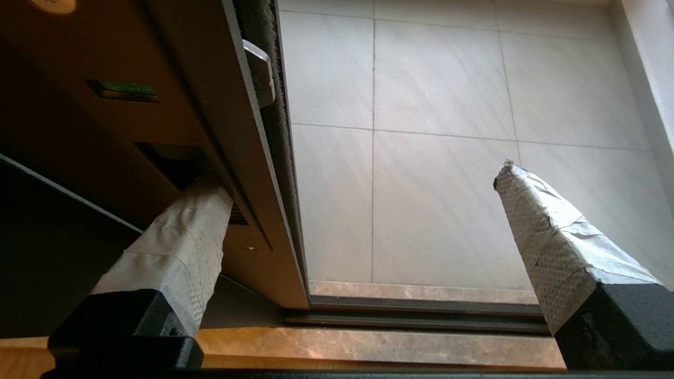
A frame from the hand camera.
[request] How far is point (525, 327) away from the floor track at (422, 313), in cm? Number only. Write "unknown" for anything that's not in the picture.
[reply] 35
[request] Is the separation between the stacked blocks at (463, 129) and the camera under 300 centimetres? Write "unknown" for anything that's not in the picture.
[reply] unknown
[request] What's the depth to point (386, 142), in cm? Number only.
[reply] 136
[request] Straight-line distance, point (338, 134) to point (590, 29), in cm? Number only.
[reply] 142
